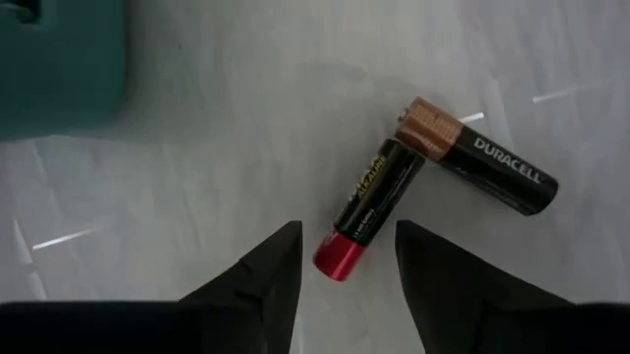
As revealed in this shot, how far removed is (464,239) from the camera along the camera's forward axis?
110 millimetres

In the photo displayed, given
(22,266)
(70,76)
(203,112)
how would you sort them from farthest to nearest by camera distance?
(22,266) > (203,112) > (70,76)

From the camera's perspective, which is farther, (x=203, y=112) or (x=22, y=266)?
(x=22, y=266)

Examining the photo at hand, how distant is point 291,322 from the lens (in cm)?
8.8

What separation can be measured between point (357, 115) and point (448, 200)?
0.043 meters

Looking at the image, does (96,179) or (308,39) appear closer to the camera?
(308,39)

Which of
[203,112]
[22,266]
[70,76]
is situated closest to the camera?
[70,76]

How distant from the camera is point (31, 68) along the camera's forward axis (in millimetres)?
85

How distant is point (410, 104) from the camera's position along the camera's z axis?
0.098m

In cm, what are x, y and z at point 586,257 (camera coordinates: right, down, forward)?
(8.9, 2.6, 10.4)

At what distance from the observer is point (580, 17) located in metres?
0.095

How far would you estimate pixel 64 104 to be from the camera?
0.328ft

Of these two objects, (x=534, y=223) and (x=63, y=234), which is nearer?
(x=534, y=223)

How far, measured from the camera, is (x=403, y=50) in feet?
0.345

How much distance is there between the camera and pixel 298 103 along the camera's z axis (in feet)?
0.373

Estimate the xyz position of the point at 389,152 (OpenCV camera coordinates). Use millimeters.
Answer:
(23, -9, 101)

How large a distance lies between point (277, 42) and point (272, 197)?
56 millimetres

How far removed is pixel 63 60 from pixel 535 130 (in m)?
0.147

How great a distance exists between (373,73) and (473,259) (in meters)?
0.066

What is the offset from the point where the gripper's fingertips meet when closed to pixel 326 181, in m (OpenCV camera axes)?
(-0.007, -0.018, 0.006)

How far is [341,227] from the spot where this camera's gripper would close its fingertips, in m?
0.005

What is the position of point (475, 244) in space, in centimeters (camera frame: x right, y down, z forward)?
(5.5, 2.2, 11.0)

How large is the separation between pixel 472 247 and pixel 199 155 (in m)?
0.105

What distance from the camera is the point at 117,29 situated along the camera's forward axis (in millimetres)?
112

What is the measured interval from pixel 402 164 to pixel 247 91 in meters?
0.061

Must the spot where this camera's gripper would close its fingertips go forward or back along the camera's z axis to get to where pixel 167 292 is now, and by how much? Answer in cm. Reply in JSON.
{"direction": "forward", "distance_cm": 2.5}

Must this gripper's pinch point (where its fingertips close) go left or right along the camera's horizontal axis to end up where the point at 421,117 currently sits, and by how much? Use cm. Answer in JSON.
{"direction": "right", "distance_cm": 2.1}
